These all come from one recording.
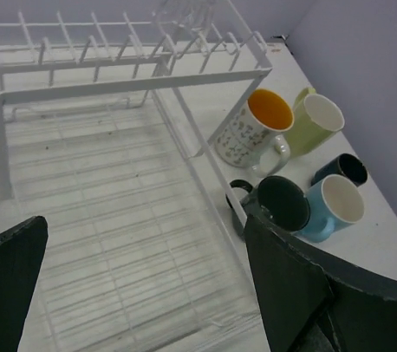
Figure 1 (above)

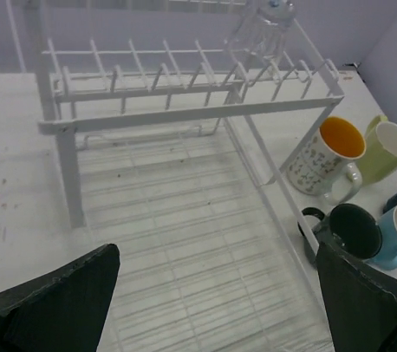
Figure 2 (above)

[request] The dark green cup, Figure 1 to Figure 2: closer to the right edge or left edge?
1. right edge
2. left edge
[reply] 1. right edge
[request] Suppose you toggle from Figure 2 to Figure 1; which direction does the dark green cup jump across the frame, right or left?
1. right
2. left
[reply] 2. left
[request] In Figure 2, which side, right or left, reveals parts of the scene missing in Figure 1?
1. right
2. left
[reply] 2. left
